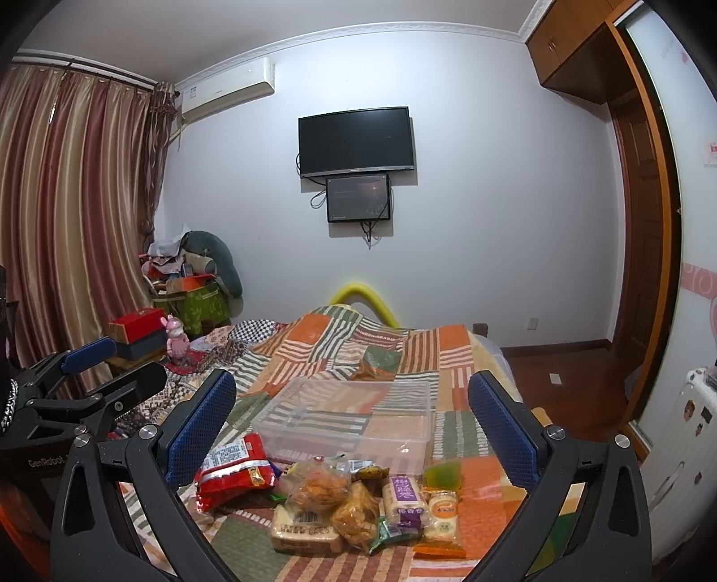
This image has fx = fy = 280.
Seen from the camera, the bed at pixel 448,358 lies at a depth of 2.5 ft.
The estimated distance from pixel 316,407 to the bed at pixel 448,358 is 1.4 ft.
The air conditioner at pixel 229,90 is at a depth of 4.9 ft.
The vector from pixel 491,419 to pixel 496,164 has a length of 6.1 ft.
